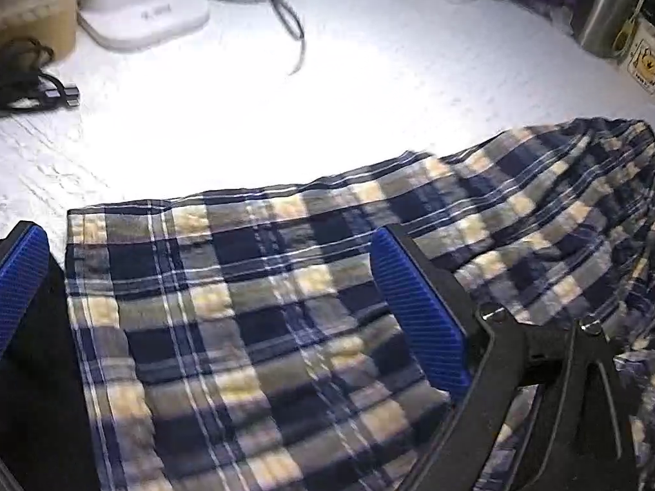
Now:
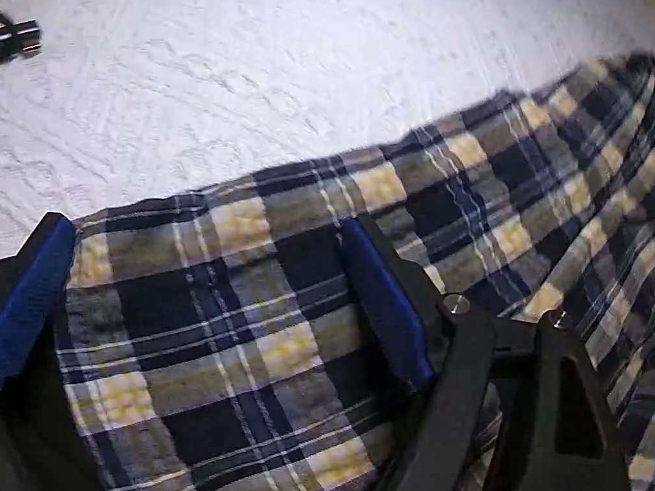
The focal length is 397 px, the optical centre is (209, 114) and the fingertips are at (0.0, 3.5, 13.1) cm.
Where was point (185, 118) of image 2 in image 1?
[171, 157]
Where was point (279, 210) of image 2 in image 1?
[217, 214]
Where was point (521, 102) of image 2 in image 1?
[425, 159]
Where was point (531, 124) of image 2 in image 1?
[431, 176]
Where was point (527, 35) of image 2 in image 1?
[462, 110]
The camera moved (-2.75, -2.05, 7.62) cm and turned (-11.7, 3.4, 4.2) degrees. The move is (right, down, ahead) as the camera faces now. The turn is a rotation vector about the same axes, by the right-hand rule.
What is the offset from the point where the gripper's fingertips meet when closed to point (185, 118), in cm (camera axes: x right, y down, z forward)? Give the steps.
In image 1: (171, 157)
Lens distortion: small
With the camera's turn undone = (171, 157) rotated by (11.7, -3.4, -4.2) degrees = (147, 79)
Parallax in y = 79 − 118 = -39 px
Pixels from centre = 79 − 114 = -35 px
Depth = (focal length × move down − pixels from centre × move ahead) ÷ parallax = (397 × (-2.05) − (-35) × 7.62) ÷ (-39) = (-813.85 − (-266.7)) ÷ (-39) = -547.15 ÷ (-39) = 14.0 cm
Right of the camera = (x − centre x) × depth ÷ focal length = (185 − 209) × 14.0 ÷ 397 = -0.8 cm
Down from the camera = (y − centre y) × depth ÷ focal length = (118 − 114) × 14.0 ÷ 397 = 0.1 cm
From the fingertips = (right, down, depth) − fingertips = (-0.8, 0.1, 14.0) − (0.0, 3.5, 13.1) = (-0.8, -3.4, 0.9) cm
Between the fingers? no
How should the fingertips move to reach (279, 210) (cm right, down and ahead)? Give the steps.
In image 1: (217, 214)
Lens distortion: small
With the camera's turn undone = (217, 214) rotated by (11.7, -3.4, -4.2) degrees = (198, 131)
Parallax in x = 198 − 279 = -81 px
Pixels from centre = 198 − 209 = -11 px
Depth = (focal length × move right − pixels from centre × move ahead) ÷ parallax = (397 × (-2.75) − (-11) × 7.62) ÷ (-81) = (-1091.75 − (-83.82)) ÷ (-81) = -1007.93 ÷ (-81) = 12.4 cm
Right of the camera = (x − centre x) × depth ÷ focal length = (279 − 209) × 12.4 ÷ 397 = 2.2 cm
Down from the camera = (y − centre y) × depth ÷ focal length = (210 − 114) × 12.4 ÷ 397 = 3.0 cm
From the fingertips = (right, down, depth) − fingertips = (2.2, 3.0, 12.4) − (0.0, 3.5, 13.1) = (2.2, -0.5, -0.7) cm
Between the fingers? maybe
